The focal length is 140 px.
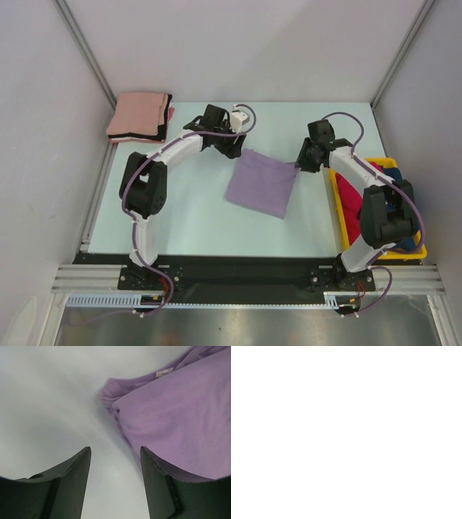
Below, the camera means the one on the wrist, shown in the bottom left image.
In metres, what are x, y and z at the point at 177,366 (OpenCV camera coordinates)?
(0.090, -0.098, 0.206)

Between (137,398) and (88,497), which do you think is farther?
(88,497)

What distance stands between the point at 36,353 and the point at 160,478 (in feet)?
0.79

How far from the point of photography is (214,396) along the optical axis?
0.23 m

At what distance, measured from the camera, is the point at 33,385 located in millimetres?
212

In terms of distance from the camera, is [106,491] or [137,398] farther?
[106,491]

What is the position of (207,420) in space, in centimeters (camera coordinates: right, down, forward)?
(15.1, -2.3, 23.2)

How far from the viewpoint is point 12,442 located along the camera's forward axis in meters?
0.22

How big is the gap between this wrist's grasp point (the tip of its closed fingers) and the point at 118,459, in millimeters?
88

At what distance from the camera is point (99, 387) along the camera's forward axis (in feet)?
0.71

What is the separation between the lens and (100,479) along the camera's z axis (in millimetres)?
236

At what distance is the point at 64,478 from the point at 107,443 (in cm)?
15.6

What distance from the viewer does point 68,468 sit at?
88 millimetres

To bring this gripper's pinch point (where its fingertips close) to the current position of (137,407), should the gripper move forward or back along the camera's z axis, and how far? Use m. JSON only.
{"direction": "forward", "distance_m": 0.051}

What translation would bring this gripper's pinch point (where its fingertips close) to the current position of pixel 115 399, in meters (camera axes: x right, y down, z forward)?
(0.000, -0.067, 0.054)

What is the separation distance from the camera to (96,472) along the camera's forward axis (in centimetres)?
23.4

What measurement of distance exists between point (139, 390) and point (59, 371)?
0.12m

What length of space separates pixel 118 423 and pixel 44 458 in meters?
0.13

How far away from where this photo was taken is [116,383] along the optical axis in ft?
0.69

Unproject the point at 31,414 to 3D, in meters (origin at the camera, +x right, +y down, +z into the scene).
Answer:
(-0.132, -0.029, 0.217)

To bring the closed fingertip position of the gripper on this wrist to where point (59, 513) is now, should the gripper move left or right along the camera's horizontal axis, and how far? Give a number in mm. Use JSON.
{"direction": "left", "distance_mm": 28}

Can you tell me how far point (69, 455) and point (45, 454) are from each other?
3.8cm

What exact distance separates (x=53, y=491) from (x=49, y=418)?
183mm

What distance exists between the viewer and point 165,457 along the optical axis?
0.742 feet
